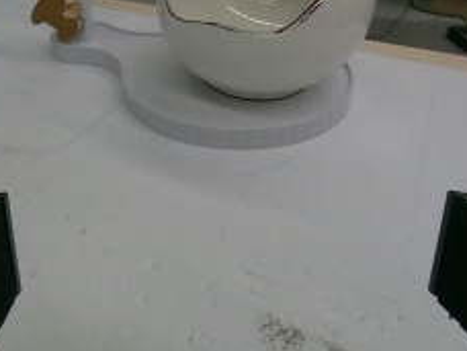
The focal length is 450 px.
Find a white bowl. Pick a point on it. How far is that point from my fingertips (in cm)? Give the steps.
Where the fingertips would meet: pixel (211, 218), depth ≈ 11.2 cm
White bowl: pixel (265, 7), depth ≈ 32.2 cm
Ahead = object depth − fingertip depth = 32.2 − 11.2 = 21.0 cm
Right of the fingertips ≈ 5.6 cm
Down from the fingertips ≈ -14.0 cm
Distance = √(ahead² + right² + down²) = √(21.0² + 5.6² + (-14.0)²) = 25.9 cm
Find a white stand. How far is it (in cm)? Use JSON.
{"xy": [199, 115], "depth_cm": 28.1}
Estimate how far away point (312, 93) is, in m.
0.297
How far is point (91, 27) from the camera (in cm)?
37.7
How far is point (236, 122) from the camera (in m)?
0.275
